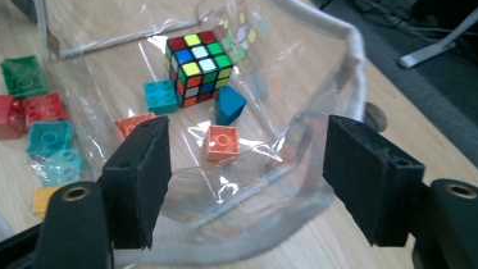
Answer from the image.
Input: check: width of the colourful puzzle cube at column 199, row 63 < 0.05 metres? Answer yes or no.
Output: No.
